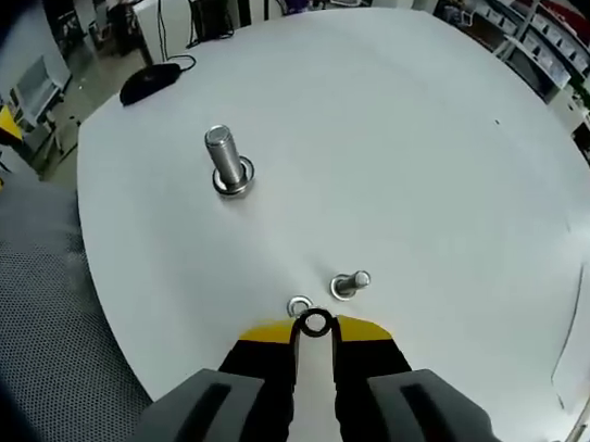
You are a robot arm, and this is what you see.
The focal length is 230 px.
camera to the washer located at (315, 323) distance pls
It's 0.123 metres away.
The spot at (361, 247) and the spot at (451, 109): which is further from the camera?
the spot at (451, 109)
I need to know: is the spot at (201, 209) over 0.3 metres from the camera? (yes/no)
no
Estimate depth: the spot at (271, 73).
It's 0.266 metres away.
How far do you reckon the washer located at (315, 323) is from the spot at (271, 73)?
The distance is about 0.300 metres.
